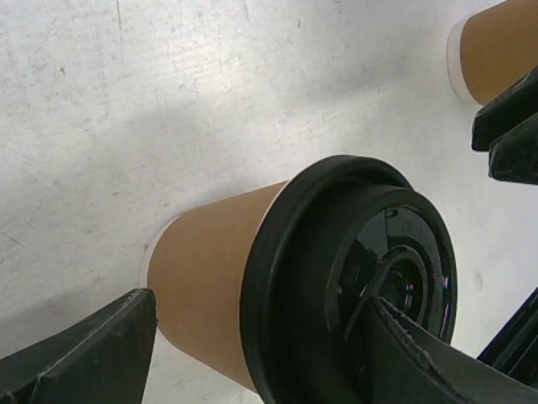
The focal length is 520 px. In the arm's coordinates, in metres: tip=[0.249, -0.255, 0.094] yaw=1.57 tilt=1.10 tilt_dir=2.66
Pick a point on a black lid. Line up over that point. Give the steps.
Black lid: at (348, 236)
Going straight down, the gripper lands at: (256, 305)
Error right in the picture: about 0.008 m
Error up in the picture: about 0.019 m
Picture right, in the arm's axes = (cos(yaw), sin(yaw)) = (cos(1.57), sin(1.57)) = (0.001, 1.000)
Picture up, in the arm's axes = (-sin(yaw), cos(yaw)) = (-1.000, 0.001)
Move = error right * picture right + error up * picture up = 0.008 * (0.001, 1.000) + 0.019 * (-1.000, 0.001) = (-0.019, 0.008) m
Target = tip + move = (0.249, -0.255) + (-0.019, 0.008) = (0.230, -0.247) m
Length of the move = sqrt((-0.019)^2 + 0.008^2) = 0.021 m
Lined up before moving (within 0.02 m)? 0.021 >= 0.02, so no
